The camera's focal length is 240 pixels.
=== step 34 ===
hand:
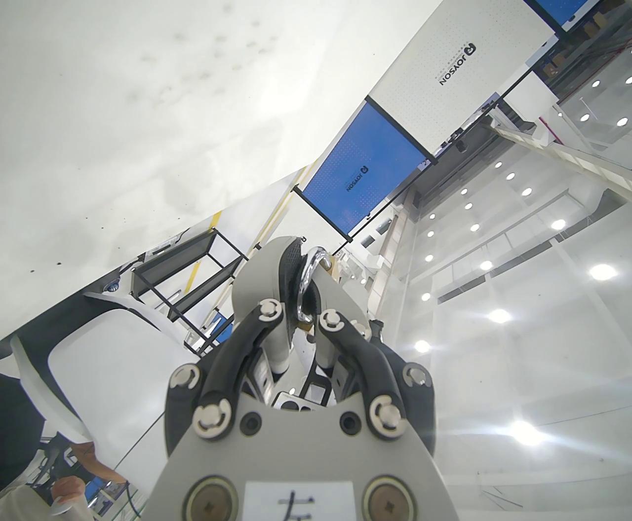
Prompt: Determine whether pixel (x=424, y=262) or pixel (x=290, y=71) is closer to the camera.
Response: pixel (x=290, y=71)

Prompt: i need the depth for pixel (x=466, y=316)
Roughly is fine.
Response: ~7.7 m

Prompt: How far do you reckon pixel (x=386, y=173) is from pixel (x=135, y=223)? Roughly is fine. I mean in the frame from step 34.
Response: ~3.0 m

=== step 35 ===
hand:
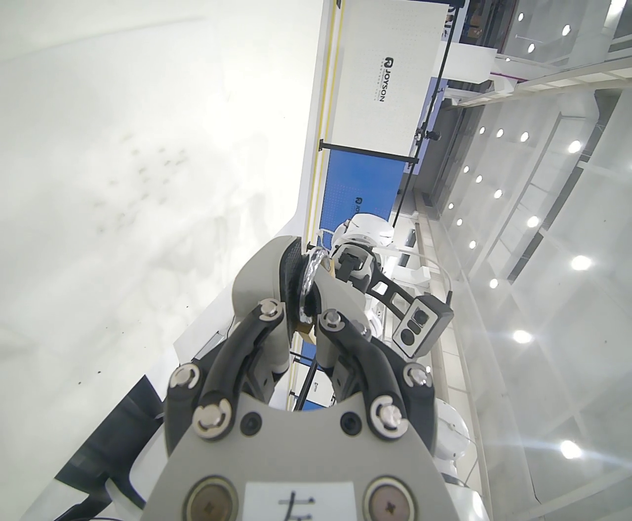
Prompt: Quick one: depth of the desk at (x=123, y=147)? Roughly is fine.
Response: ~0.2 m

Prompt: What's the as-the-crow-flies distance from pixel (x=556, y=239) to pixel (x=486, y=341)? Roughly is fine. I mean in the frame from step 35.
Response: ~3.7 m

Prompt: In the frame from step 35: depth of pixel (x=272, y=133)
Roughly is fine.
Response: ~0.4 m

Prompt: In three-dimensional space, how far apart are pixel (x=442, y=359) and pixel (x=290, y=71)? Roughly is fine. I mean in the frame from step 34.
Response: ~9.3 m

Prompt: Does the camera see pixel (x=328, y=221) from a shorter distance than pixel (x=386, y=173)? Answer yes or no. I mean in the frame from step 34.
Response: no

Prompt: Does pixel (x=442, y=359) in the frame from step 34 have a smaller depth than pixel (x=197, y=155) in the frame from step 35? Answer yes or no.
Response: no

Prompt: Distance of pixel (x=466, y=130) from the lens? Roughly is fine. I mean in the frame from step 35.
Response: ~9.5 m

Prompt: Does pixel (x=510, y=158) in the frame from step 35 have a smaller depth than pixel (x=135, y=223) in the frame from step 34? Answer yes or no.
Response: no

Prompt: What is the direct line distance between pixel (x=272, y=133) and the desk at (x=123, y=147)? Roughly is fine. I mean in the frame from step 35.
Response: ~0.3 m

